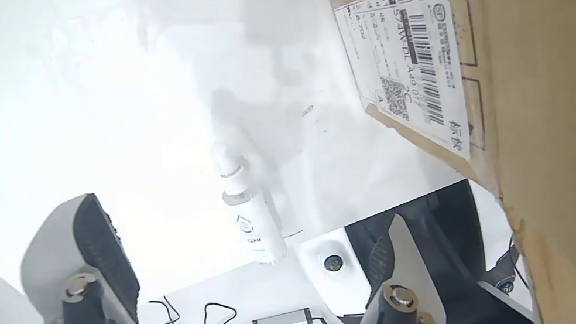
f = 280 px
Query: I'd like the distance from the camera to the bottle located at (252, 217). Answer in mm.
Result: I'd estimate 274 millimetres.
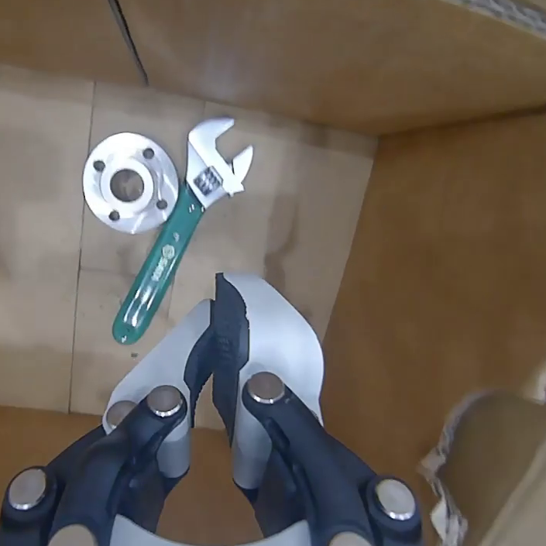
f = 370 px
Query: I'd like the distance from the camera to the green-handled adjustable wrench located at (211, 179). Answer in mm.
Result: I'd estimate 214 millimetres.
